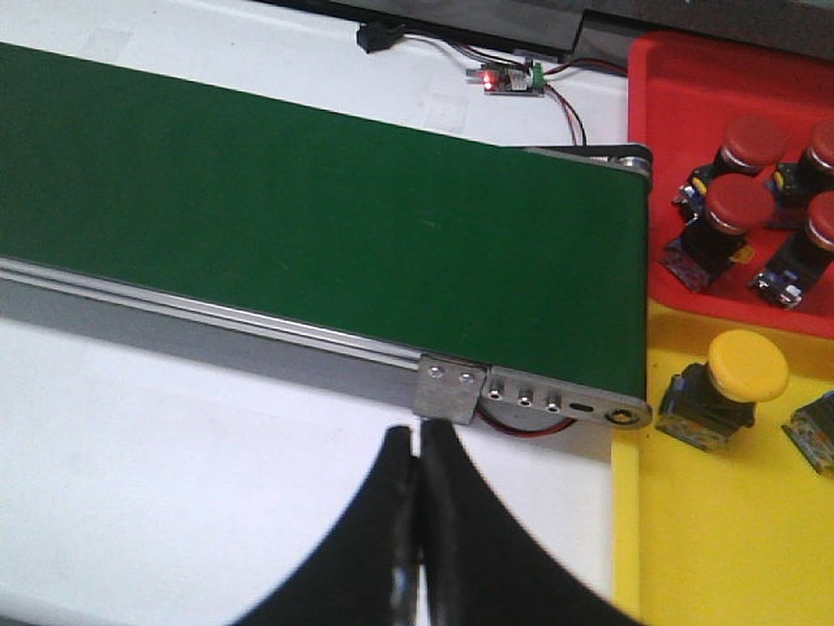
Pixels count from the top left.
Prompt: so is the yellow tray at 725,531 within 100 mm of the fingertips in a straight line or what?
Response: no

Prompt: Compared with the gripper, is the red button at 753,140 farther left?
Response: no

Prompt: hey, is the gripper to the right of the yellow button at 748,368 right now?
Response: no

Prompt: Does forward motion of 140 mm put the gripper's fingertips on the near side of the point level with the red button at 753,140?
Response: yes

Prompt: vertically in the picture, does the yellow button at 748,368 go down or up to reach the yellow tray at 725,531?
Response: down

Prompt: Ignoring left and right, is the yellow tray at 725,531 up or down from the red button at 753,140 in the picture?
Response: down

